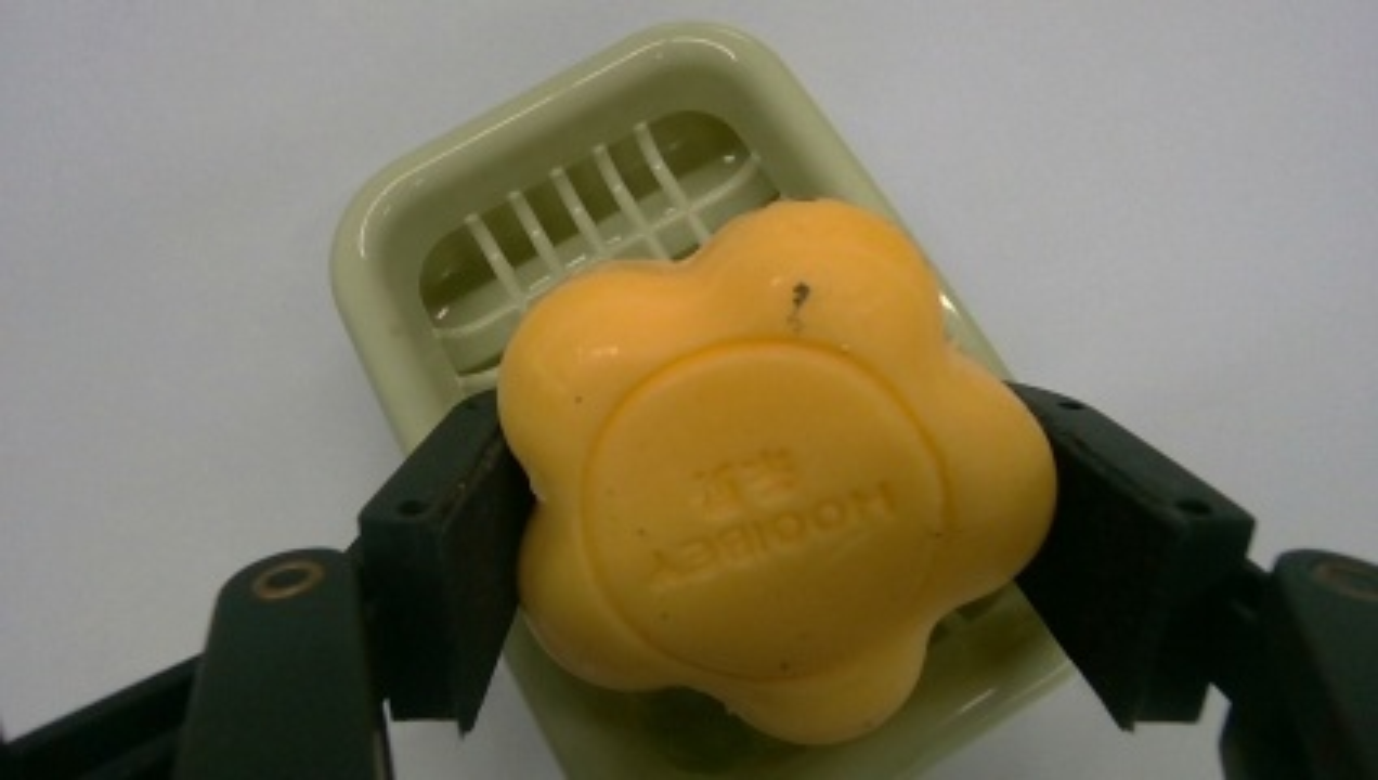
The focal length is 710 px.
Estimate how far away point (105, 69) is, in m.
0.161
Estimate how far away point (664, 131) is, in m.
0.131
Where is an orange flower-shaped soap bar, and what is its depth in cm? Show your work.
Location: (788, 463)
Edges: (537, 629), (950, 346)
Size in pixels = √((950 − 537)² + (629 − 346)²) = 501 px
Real size ≈ 5.2 cm
Distance from the camera = focal length × real size / size in pixels = 710 × 5.2 / 501 = 7.4 cm
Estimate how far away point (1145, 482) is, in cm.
7.0
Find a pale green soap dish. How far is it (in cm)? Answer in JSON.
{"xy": [677, 134], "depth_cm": 13.2}
